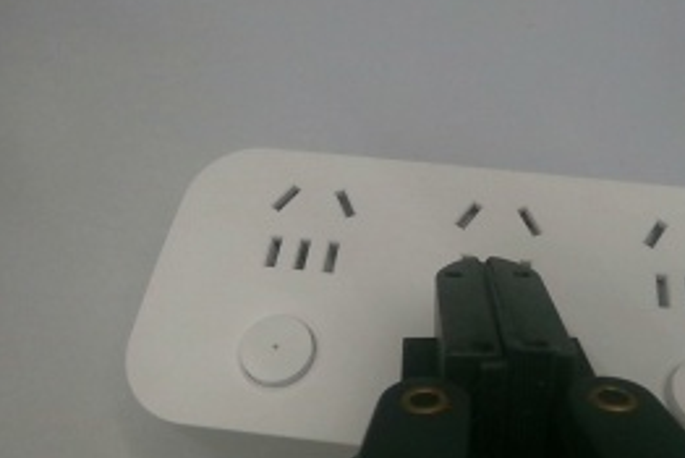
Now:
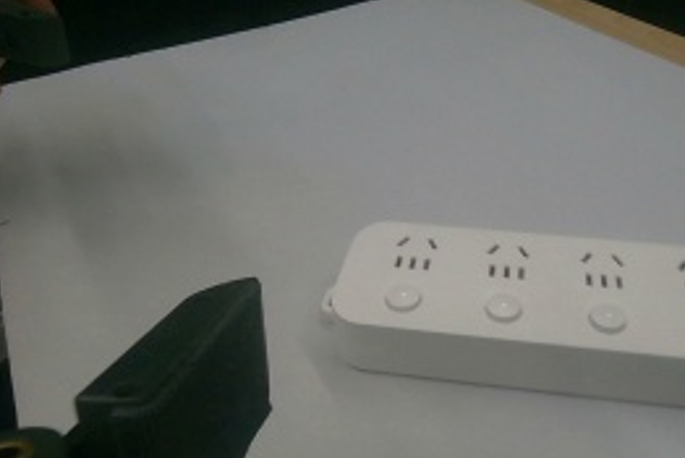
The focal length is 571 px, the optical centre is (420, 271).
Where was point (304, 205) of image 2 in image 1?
[134, 84]
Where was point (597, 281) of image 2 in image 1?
[679, 294]
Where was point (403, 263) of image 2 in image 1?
[284, 255]
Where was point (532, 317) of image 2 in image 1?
hidden
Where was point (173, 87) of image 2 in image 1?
out of view
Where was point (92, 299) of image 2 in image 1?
out of view
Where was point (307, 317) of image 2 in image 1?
[124, 335]
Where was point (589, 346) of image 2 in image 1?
out of view
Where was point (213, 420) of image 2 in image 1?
on the gripper
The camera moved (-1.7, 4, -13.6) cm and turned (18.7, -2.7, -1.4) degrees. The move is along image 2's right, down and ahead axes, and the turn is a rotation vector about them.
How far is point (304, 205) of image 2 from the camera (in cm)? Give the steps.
In image 1: (134, 84)
Lens distortion: small
Without the rotation = (134, 84) rotated by (-18.7, 2.7, 1.4) degrees = (183, 272)
Parallax in x = 183 - 304 = -121 px
Pixels from centre = 183 - 420 = -237 px
Depth = (focal length · move right - pixels from centre · move ahead) / parallax = (571 · (-1.7) - (-237) · (-13.6)) / (-121) = (-970.7 - 3223.2) / (-121) = -4193.9 / (-121) = 34.7 cm
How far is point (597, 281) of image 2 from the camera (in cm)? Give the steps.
In image 1: (679, 294)
Lens distortion: small
Without the rotation = (679, 294) rotated by (-18.7, 2.7, 1.4) degrees = (730, 501)
Parallax in y = 501 - 281 = 220 px
Pixels from centre = 501 - 271 = 230 px
Depth = (focal length · move down - pixels from centre · move ahead) / parallax = (571 · 4 - 230 · (-13.6)) / 220 = (2284 - (-3128)) / 220 = 5412 / 220 = 24.6 cm
